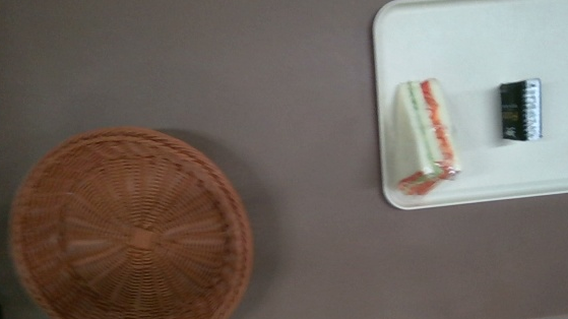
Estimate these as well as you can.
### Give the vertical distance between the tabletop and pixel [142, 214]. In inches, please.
about 0.8 inches

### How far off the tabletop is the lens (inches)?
about 20.8 inches

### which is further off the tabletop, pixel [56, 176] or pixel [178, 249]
pixel [56, 176]

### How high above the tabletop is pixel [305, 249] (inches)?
about 0.0 inches

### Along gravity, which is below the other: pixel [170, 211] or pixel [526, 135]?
pixel [170, 211]

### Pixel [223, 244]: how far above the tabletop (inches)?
about 0.7 inches

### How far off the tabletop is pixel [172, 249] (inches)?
about 0.7 inches

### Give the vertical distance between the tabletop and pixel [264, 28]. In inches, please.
about 0.0 inches

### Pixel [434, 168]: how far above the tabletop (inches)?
about 4.4 inches

